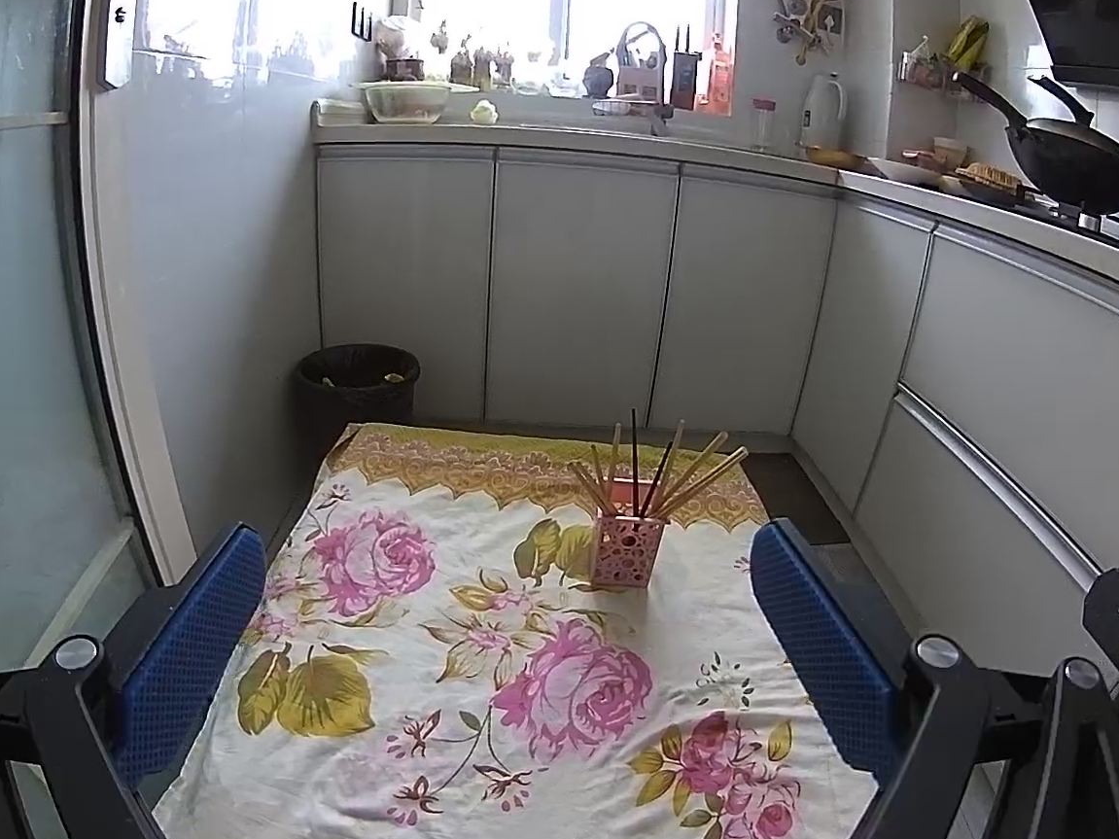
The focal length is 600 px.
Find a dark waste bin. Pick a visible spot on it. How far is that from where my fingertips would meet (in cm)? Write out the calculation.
Where the fingertips would meet: pixel (510, 518), depth: about 13.1 cm
Dark waste bin: pixel (346, 368), depth: about 133.4 cm
Forward = object depth - fingertip depth = 133.4 - 13.1 = 120.3 cm
Right of the fingertips: about -37.6 cm
Down from the fingertips: about -1.9 cm
Total distance = sqrt(forward^2 + right^2 + down^2) = sqrt(120.3^2 + (-37.6)^2 + (-1.9)^2) = 126.1 cm
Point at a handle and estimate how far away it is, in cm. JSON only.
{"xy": [978, 87], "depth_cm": 68.7}
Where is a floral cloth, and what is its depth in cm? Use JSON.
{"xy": [465, 763], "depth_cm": 42.0}
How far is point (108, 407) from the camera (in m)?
0.433
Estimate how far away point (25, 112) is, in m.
0.295
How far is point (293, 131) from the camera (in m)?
1.103
